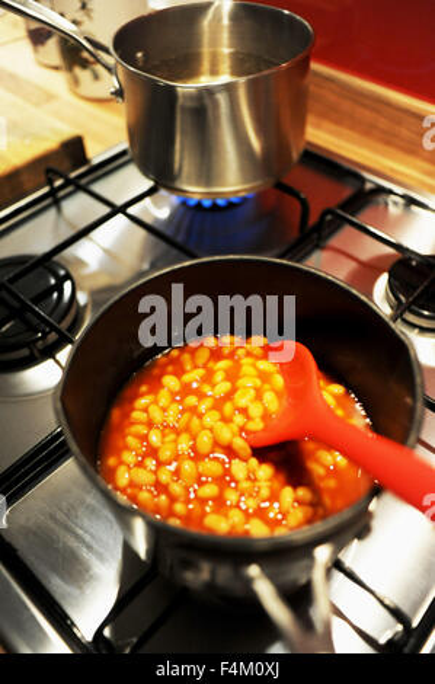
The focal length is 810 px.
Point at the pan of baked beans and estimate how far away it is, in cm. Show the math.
Location: (211, 416)
Edges: (89, 475), (412, 358)
Apparent size = √((412 − 89)² + (475 − 358)²) = 344 px
Physical size ≈ 18.0 cm
Distance = focal length × physical size ÷ apparent size = 810 × 18.0 ÷ 344 = 42.4 cm
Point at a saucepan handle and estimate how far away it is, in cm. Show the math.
Location: (288, 616)
Edges: (256, 563), (317, 652)
Apparent size = √((317 − 256)² + (652 − 563)²) = 108 px
Physical size ≈ 4.3 cm
Distance = focal length × physical size ÷ apparent size = 810 × 4.3 ÷ 108 = 32.2 cm
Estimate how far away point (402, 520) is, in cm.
42.6
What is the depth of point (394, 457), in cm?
36.0
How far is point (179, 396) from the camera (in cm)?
46.3
